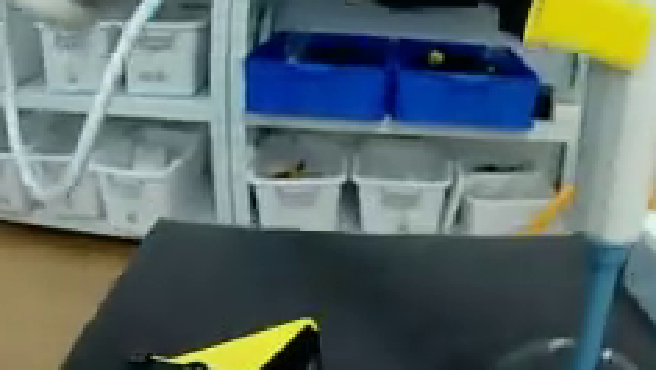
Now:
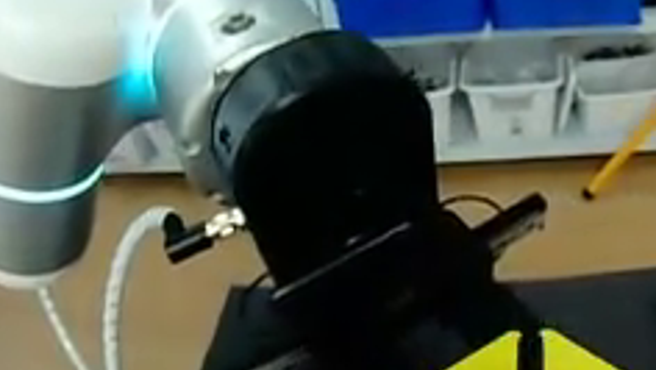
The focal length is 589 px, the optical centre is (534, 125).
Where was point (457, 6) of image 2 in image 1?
[361, 93]
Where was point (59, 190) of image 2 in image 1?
out of view
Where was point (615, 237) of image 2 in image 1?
hidden
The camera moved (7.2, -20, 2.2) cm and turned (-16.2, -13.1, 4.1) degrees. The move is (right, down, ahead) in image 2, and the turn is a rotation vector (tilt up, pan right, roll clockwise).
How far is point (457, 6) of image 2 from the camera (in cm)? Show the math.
In image 1: (361, 93)
Lens distortion: small
Corrected for the turn = (361, 93) rotated by (16.2, 13.1, -4.1) degrees = (488, -69)
Shift in y = -69 - 6 = -75 px
Pixels from centre = -69 - 125 = -194 px
Depth = (focal length * move down - pixels from centre * move ahead) / shift = (589 * (-20) - (-194) * 2.2) / (-75) = (-11780 - (-426.8)) / (-75) = -11353.2 / (-75) = 151.4 cm
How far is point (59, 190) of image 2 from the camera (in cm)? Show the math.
In image 1: out of view, so can't triangulate
Estimated depth ~ 21.9 cm
